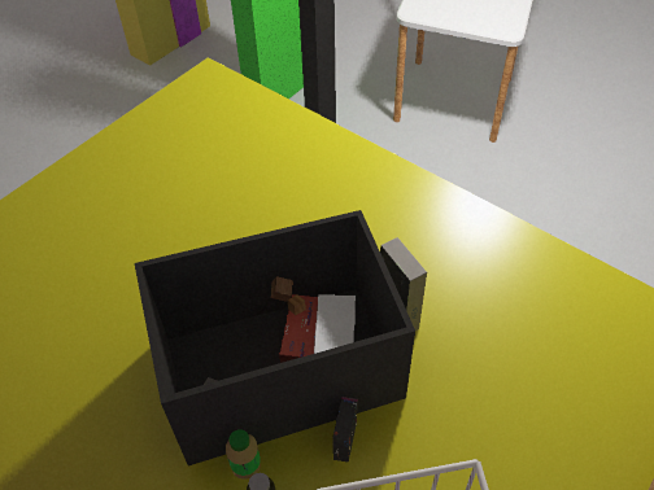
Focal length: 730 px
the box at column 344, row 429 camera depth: 1.14 m
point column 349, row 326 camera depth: 1.21 m
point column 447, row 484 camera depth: 1.17 m
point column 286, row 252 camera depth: 1.27 m
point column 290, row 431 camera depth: 1.22 m
